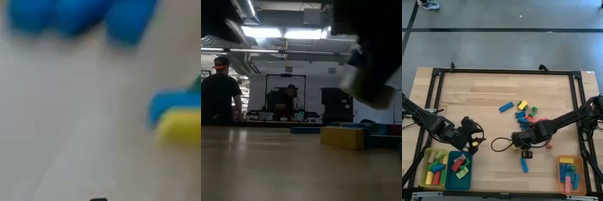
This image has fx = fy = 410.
Compute the depth of the surface at (66, 98) in camera coordinates. (in cm) Roughly is fine. Format: JSON
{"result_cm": 32}
How much extra distance from the camera does the surface at (113, 55) have compared with the surface at (8, 190)? (in cm) Roughly is fine. Format: JSON
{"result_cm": 8}
dist the surface at (66, 98) to the surface at (62, 41)? (in cm) Roughly is fine. Format: JSON
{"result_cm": 6}
Estimate the real-world distance between the surface at (15, 52) and the surface at (113, 55). (in cm) Roughly is fine. Format: JSON
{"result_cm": 8}
How far is the surface at (62, 41) from me, looking through this camera? (in cm) Roughly is fine. Format: JSON
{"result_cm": 35}
How far into the scene is the surface at (15, 52), counting from the camera? (in cm) Roughly is fine. Format: JSON
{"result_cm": 34}
distance from camera to the surface at (43, 112)? (in cm) Roughly is fine. Format: JSON
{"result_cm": 31}
